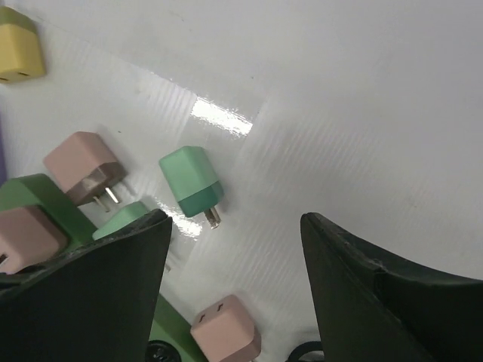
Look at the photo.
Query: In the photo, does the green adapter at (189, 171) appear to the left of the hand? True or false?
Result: true
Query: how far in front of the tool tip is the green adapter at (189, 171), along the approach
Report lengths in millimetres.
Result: 55 millimeters
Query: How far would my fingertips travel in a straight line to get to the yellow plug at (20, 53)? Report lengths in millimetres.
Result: 209 millimeters
